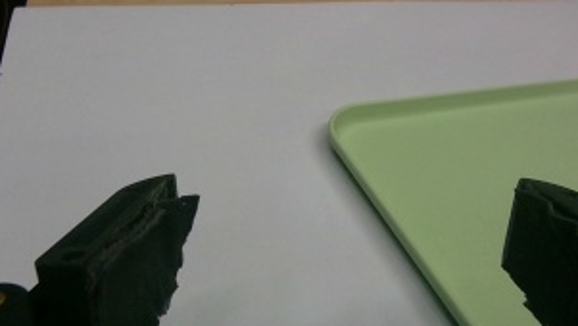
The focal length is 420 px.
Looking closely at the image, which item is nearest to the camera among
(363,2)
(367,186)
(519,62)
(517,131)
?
(367,186)

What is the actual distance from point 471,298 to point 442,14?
41.4cm

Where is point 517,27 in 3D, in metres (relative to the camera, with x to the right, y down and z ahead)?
(0.277, -0.164, 0.500)

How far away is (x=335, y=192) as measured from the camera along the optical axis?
0.807ft

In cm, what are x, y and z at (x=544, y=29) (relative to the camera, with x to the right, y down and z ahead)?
(31.4, -16.4, 50.6)

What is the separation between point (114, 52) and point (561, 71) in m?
0.424

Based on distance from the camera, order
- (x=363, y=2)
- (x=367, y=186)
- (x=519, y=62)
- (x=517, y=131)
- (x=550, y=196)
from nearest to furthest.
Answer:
1. (x=550, y=196)
2. (x=367, y=186)
3. (x=517, y=131)
4. (x=519, y=62)
5. (x=363, y=2)

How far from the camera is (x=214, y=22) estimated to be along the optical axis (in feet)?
1.402

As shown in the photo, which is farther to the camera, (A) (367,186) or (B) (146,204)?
(A) (367,186)

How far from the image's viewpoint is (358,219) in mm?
231

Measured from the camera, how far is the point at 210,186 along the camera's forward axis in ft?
0.791

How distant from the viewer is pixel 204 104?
0.308m

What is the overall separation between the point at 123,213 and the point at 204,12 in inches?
15.82

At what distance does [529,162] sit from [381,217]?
0.422ft

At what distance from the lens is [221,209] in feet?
0.746

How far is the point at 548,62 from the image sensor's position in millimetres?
427

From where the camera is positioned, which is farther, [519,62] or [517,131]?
[519,62]

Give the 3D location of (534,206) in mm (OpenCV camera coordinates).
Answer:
(52, 9, 86)

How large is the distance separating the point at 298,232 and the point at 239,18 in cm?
29.3

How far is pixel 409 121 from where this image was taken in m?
0.308

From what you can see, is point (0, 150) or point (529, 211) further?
point (0, 150)

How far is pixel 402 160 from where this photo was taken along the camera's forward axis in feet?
0.893

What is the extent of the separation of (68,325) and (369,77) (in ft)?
1.084
